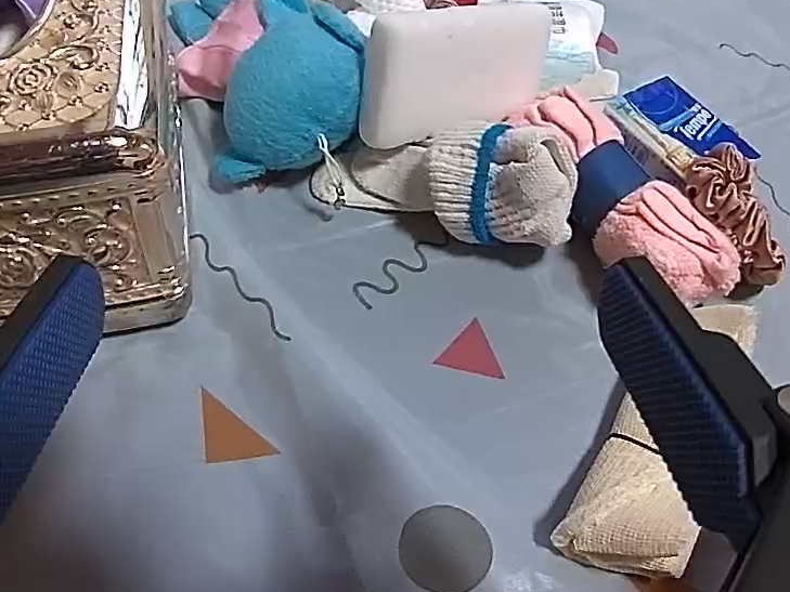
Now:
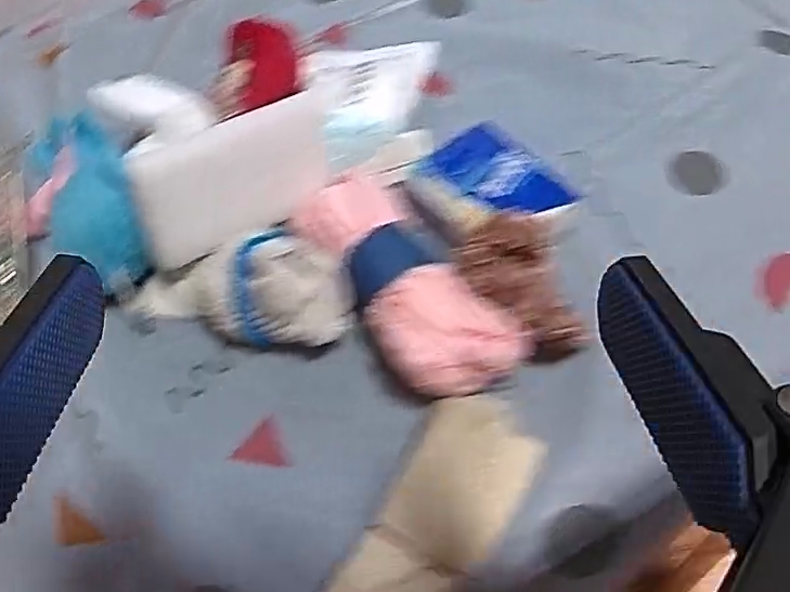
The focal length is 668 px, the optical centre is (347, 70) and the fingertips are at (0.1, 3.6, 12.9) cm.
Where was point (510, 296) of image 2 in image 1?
[733, 222]
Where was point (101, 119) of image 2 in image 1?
out of view
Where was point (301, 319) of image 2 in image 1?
[543, 215]
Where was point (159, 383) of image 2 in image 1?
[347, 274]
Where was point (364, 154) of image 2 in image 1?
[568, 79]
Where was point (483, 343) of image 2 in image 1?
[717, 259]
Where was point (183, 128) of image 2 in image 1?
[403, 5]
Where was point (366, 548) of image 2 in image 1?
[610, 459]
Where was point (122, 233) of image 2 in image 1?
[344, 93]
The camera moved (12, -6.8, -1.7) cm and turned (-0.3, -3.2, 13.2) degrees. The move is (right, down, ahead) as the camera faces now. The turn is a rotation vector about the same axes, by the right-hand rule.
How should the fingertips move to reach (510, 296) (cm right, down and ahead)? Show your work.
Same point in image 1: (733, 222)
Lens distortion: too large to triangulate
Depth ≈ 25.0 cm
Right of the camera ≈ 6.5 cm
Down from the camera ≈ 9.0 cm
Offset = (right, down, depth) - fingertips = (6.5, 9.0, 25.0) - (0.1, 3.6, 12.9) = (6.4, 5.4, 12.1) cm
If I closed now, would that point be between the fingertips? no
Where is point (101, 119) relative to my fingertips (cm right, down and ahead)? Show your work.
Same point in image 1: out of view, so can't triangulate
Depth ≈ 35.5 cm
Right of the camera ≈ -13.8 cm
Down from the camera ≈ 2.8 cm
Offset = (right, down, depth) - fingertips = (-13.8, 2.8, 35.5) - (0.1, 3.6, 12.9) = (-13.9, -0.8, 22.6) cm
If I closed now, would that point be between the fingertips? no
